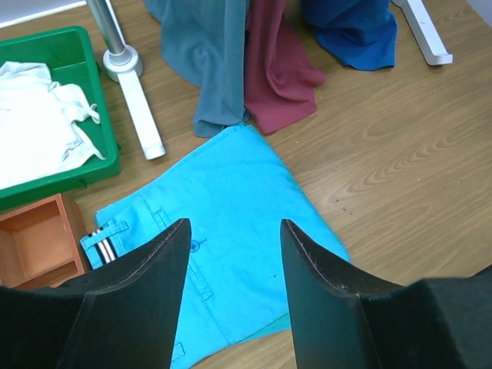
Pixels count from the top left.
Q: Tell me the gap between the fingertips and the turquoise garment at 234,188. Give it in meters.
A: 0.273 metres
